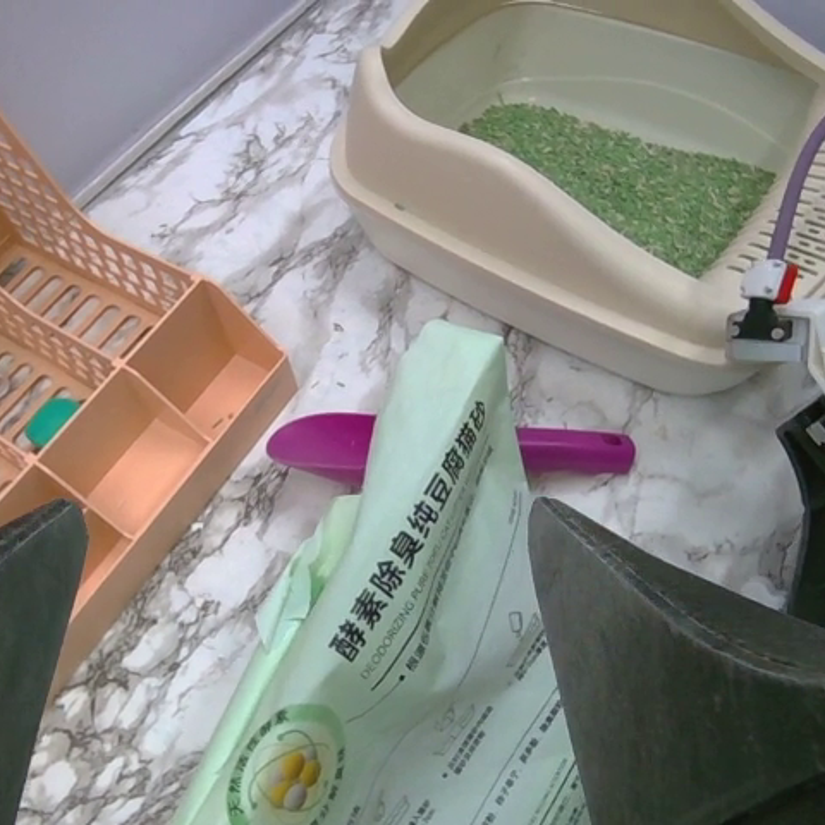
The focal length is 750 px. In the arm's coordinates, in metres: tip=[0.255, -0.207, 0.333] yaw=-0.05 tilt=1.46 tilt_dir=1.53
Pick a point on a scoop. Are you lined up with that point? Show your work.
Scoop: at (320, 442)
Where the gripper would land if it went straight down: (375, 684)
Offset right in the picture ≈ -0.043 m
Offset up in the picture ≈ 0.188 m
Picture right, in the arm's axes = (cos(yaw), sin(yaw)) = (cos(-0.05), sin(-0.05)) = (0.999, -0.050)
Picture up, in the arm's axes = (-sin(yaw), cos(yaw)) = (0.050, 0.999)
Move = offset right × picture right + offset up × picture up = -0.043 × (0.999, -0.050) + 0.188 × (0.050, 0.999) = (-0.034, 0.190) m
New position = tip + move = (0.255, -0.207) + (-0.034, 0.190) = (0.221, -0.017) m
Length of the move = √((-0.034)² + 0.190²) = 0.193 m
Lined up (within 0.02 m)? 0.193 ≥ 0.02, so no
